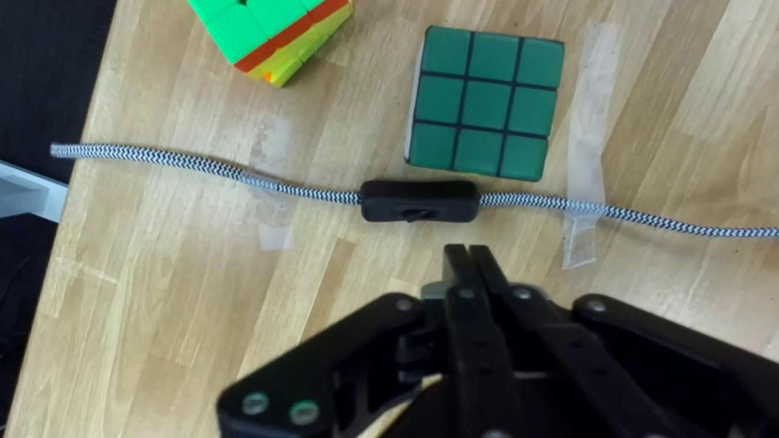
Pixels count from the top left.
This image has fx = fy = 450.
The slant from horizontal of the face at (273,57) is 89°.
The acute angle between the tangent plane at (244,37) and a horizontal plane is 3°.
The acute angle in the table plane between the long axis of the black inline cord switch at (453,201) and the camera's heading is 89°.
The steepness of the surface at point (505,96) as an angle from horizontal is 2°.
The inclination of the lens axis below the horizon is 80°.
